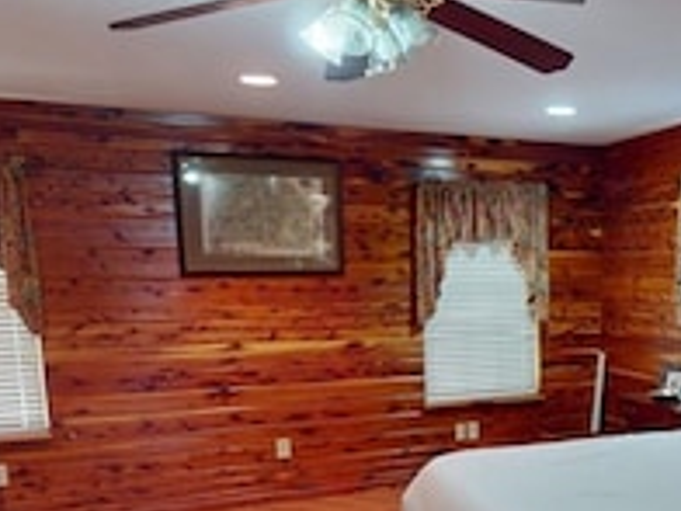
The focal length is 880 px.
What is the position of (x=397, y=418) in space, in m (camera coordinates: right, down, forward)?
(0.41, 1.08, 5.83)

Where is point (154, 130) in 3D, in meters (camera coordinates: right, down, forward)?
(-0.92, -0.64, 5.49)

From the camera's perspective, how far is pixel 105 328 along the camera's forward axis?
17.8 feet

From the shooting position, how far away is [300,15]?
3364 millimetres

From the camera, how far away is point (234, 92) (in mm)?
4856

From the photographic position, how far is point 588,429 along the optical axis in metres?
6.00

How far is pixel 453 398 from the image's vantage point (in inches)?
233

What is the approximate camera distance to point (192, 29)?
12.1ft

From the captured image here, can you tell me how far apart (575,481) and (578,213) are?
3.52 meters

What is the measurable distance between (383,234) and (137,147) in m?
1.45

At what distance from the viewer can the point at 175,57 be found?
4.16m

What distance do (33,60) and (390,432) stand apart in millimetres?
2874

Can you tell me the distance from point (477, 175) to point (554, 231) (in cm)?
65

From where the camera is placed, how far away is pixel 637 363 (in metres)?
5.55

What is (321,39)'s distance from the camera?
7.85 ft

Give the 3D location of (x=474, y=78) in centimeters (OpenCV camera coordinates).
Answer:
(65, -80, 418)
